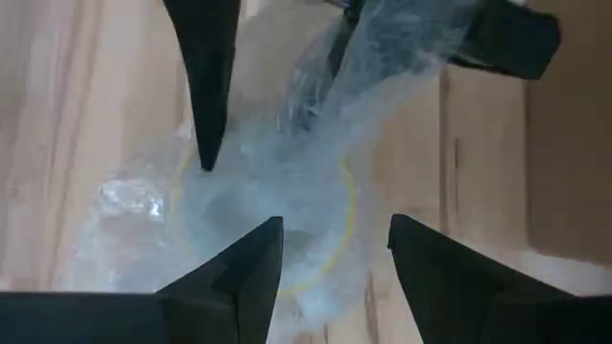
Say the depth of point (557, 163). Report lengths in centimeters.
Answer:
26.2 centimeters
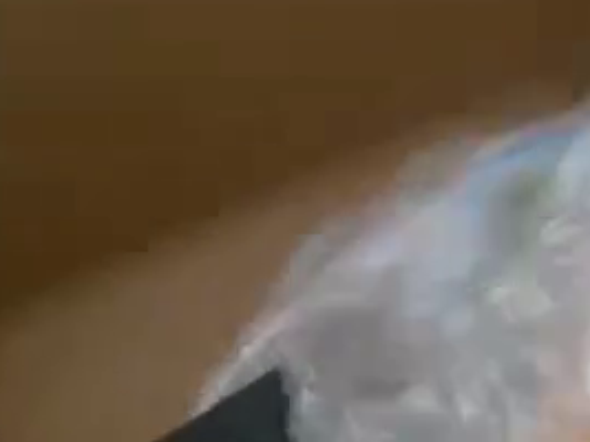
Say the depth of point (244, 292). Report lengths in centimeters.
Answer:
25.8 centimeters
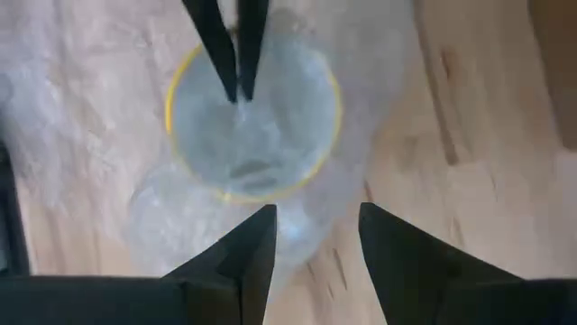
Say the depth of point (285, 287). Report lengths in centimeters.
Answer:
24.3 centimeters
